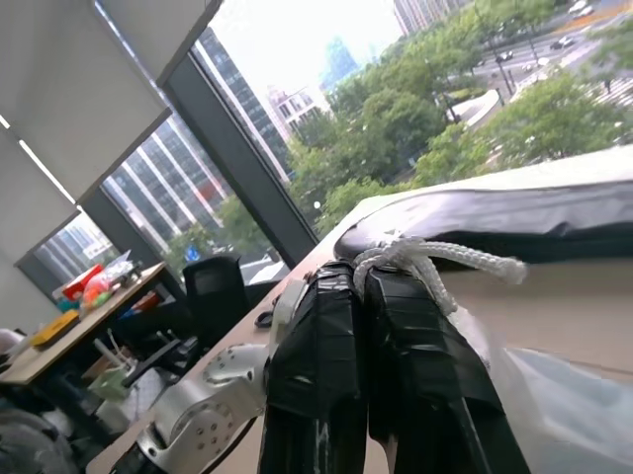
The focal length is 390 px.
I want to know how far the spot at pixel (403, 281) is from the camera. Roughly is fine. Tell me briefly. The camera sees the spot at pixel (403, 281) at a depth of 0.08 m.
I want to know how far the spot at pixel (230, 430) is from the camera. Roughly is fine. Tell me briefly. The camera sees the spot at pixel (230, 430) at a depth of 0.30 m.
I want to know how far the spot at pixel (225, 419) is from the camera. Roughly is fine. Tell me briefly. The camera sees the spot at pixel (225, 419) at a depth of 0.30 m.
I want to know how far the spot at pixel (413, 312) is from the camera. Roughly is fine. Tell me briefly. The camera sees the spot at pixel (413, 312) at a depth of 0.07 m.
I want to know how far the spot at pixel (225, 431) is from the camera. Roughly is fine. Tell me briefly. The camera sees the spot at pixel (225, 431) at a depth of 0.30 m.
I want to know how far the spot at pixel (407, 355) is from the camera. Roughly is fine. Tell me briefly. The camera sees the spot at pixel (407, 355) at a depth of 0.06 m.
